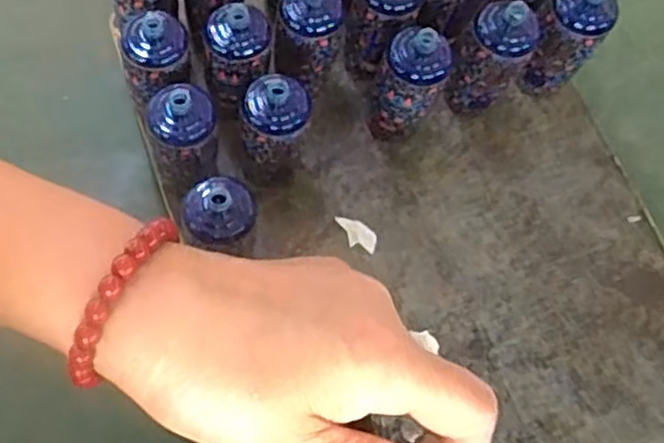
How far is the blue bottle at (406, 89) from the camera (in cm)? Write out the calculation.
Opposite edges: (437, 31), (374, 136)
Physical size ≈ 15.6 cm
Size in pixels = √((437 − 374)² + (136 − 31)²) = 122 px
Focal length ≈ 730 px
Distance from the camera = focal length × physical size / size in pixels = 730 × 15.6 / 122 = 93.3 cm
